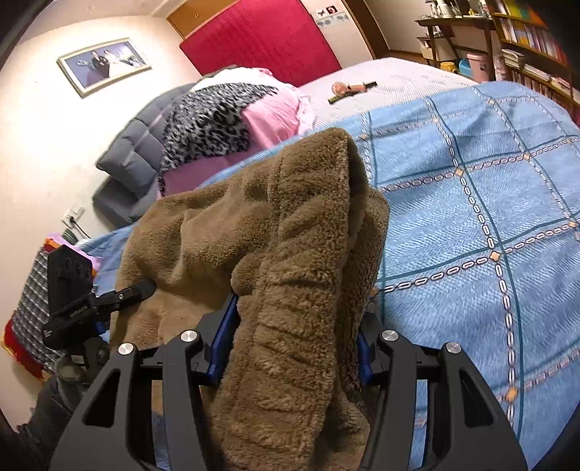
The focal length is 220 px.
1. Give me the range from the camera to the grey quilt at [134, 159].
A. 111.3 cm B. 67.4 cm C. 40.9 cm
A
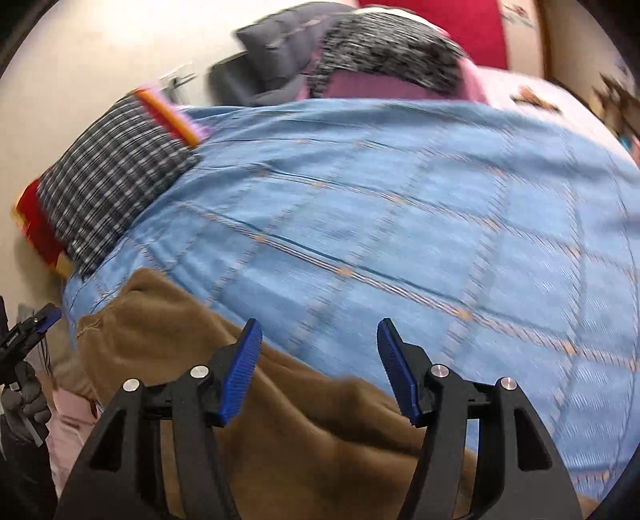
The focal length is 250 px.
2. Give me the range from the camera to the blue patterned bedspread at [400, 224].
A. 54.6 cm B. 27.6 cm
B
